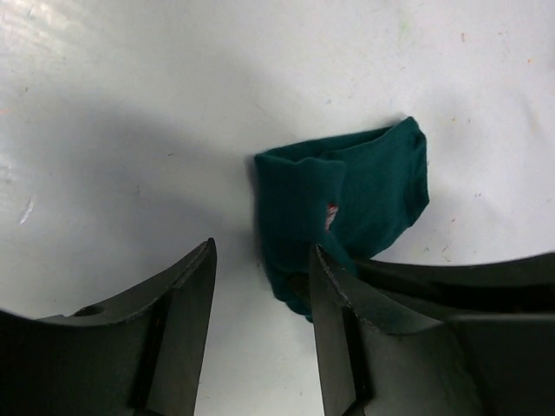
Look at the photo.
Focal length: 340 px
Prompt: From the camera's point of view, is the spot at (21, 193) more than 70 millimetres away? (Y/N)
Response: Y

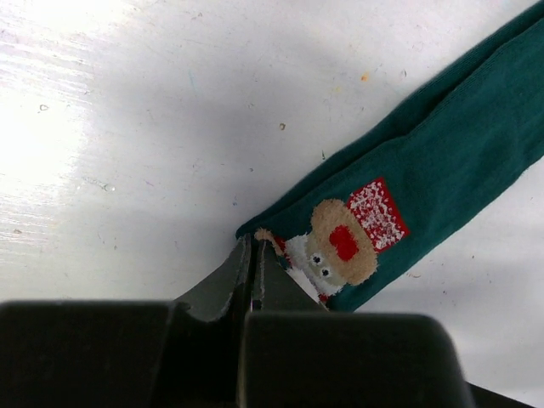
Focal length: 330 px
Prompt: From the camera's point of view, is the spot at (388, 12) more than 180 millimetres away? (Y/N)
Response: N

